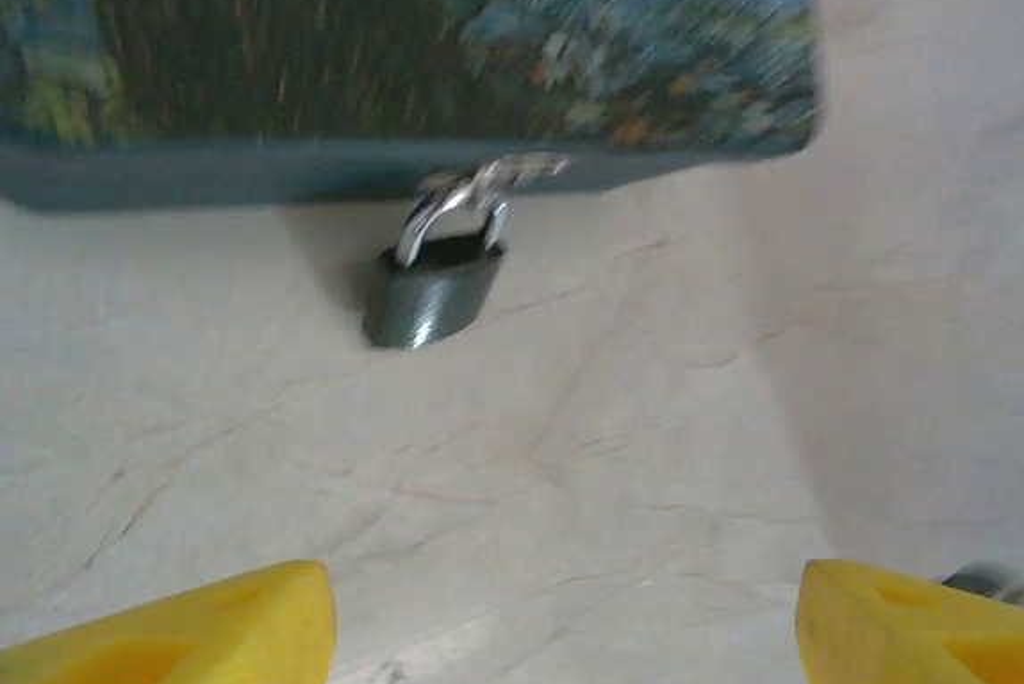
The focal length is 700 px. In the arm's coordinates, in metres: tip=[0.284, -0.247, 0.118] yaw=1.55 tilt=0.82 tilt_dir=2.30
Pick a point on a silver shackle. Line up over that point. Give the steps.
Silver shackle: at (414, 234)
Going straight down, the gripper lands at: (311, 500)
Error right in the image ≈ 0.009 m
Error up in the image ≈ 0.060 m
Image right, in the arm's axes = (cos(yaw), sin(yaw)) = (cos(1.55), sin(1.55)) = (0.021, 1.000)
Image up, in the arm's axes = (-sin(yaw), cos(yaw)) = (-1.000, 0.021)
Move = error right × image right + error up × image up = 0.009 × (0.021, 1.000) + 0.060 × (-1.000, 0.021) = (-0.060, 0.010) m
New position = tip + move = (0.284, -0.247) + (-0.060, 0.010) = (0.224, -0.237) m
Distance to move = √((-0.060)² + 0.010²) = 0.061 m
Lined up before moving (within 0.02 m)? 0.061 ≥ 0.02, so no
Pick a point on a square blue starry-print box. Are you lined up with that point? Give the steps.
Square blue starry-print box: at (357, 45)
Going straight down, the gripper lands at: (311, 500)
Error right in the image ≈ -0.021 m (measured in the arm's xy plane; from this camera angle, the point appears right of the landing spot)
Error up in the image ≈ 0.078 m
Image right, in the arm's axes = (cos(yaw), sin(yaw)) = (cos(1.55), sin(1.55)) = (0.021, 1.000)
Image up, in the arm's axes = (-sin(yaw), cos(yaw)) = (-1.000, 0.021)
Move = error right × image right + error up × image up = -0.021 × (0.021, 1.000) + 0.078 × (-1.000, 0.021) = (-0.078, -0.019) m
New position = tip + move = (0.284, -0.247) + (-0.078, -0.019) = (0.206, -0.266) m
Distance to move = √((-0.078)² + (-0.019)²) = 0.080 m
Lined up (within 0.02 m)? 0.080 ≥ 0.02, so no
